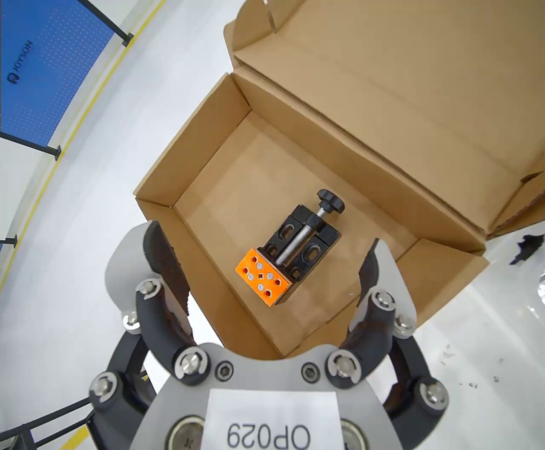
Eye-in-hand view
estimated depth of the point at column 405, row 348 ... 7.4 centimeters
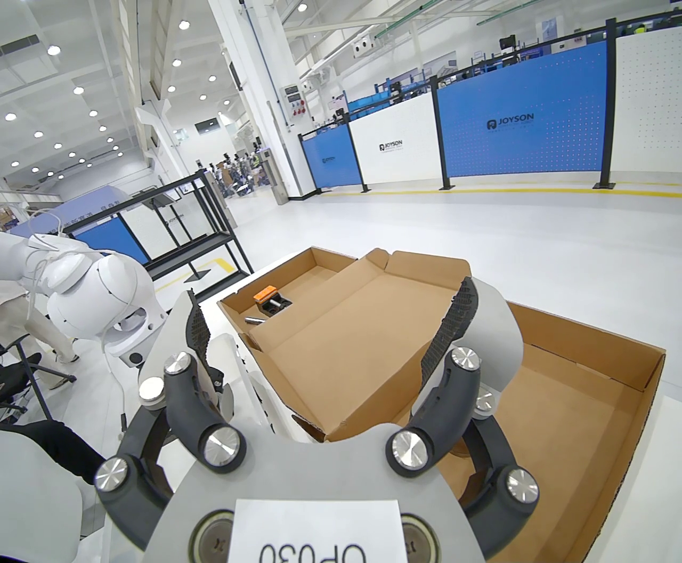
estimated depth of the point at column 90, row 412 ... 170.2 centimeters
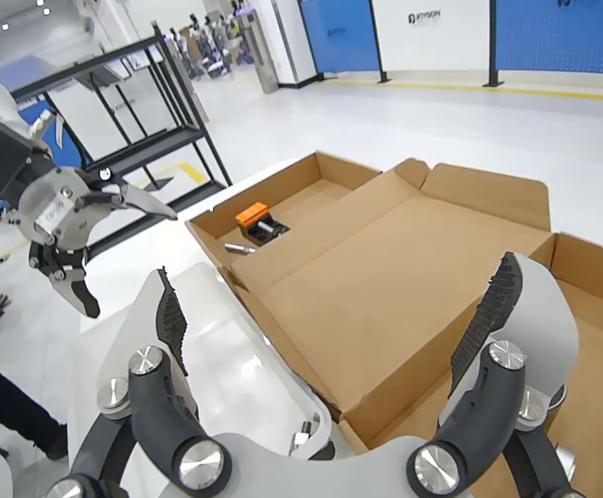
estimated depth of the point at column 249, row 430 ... 34.8 centimeters
